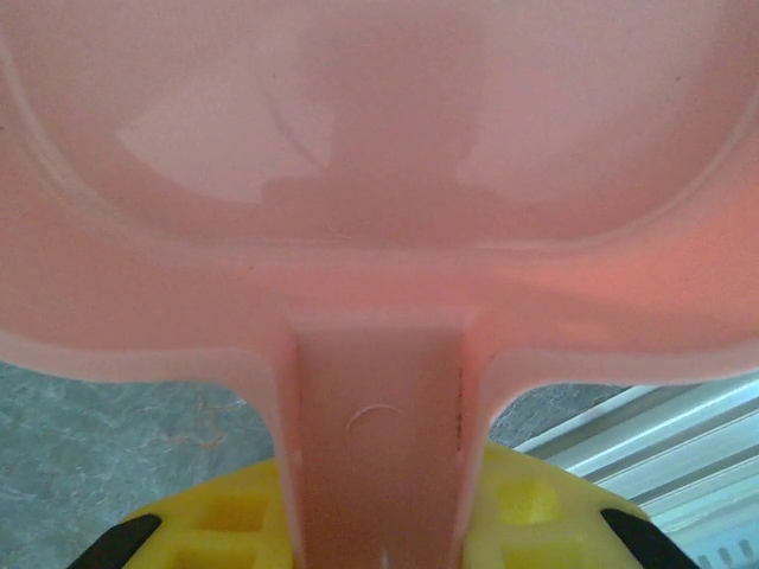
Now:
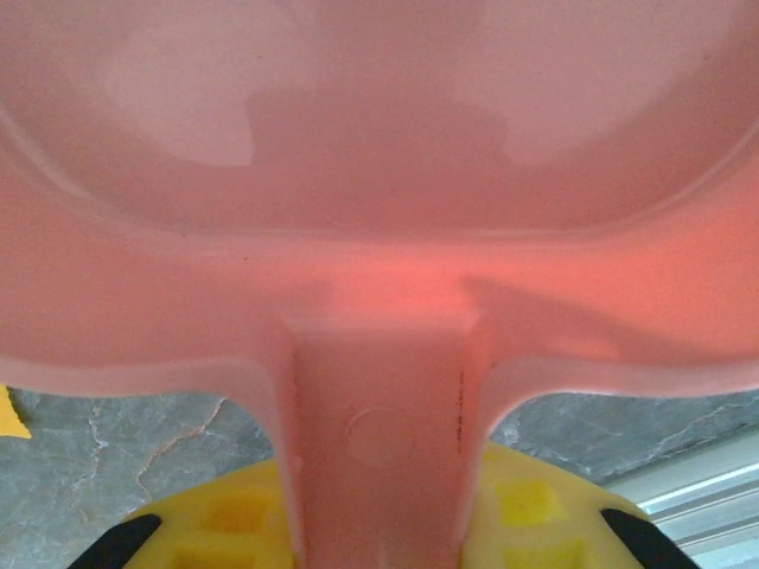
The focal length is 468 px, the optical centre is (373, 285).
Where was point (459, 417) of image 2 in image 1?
moved
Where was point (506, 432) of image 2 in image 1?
hidden
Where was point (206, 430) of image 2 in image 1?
hidden
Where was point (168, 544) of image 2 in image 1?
on the gripper
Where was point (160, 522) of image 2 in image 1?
on the gripper
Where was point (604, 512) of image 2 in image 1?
on the gripper
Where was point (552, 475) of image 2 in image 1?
on the gripper
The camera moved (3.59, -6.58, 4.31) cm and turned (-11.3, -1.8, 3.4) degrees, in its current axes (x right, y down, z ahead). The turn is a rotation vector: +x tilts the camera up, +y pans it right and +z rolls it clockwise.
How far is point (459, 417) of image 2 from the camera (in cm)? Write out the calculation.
Same point in image 1: it moved, so can't triangulate
Estimated depth ≈ 6.2 cm
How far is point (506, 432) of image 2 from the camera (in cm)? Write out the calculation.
Same point in image 1: hidden, so can't triangulate
Estimated depth ≈ 13.8 cm
